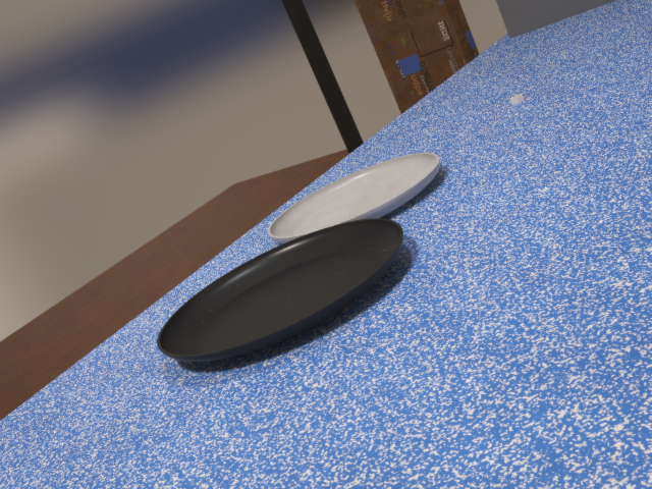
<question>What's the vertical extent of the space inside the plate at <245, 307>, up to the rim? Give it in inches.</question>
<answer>Approx. 0.7 inches</answer>
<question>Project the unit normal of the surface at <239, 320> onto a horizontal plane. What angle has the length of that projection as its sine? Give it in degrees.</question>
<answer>Approx. 0°</answer>
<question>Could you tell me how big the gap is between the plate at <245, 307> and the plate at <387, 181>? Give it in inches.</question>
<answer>Approx. 0.3 inches</answer>
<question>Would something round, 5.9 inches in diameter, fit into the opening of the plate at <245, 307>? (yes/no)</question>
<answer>Yes</answer>
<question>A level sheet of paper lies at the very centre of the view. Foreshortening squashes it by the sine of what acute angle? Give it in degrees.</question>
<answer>Approx. 15°</answer>
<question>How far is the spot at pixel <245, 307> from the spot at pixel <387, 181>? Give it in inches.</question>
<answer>Approx. 11.7 inches</answer>
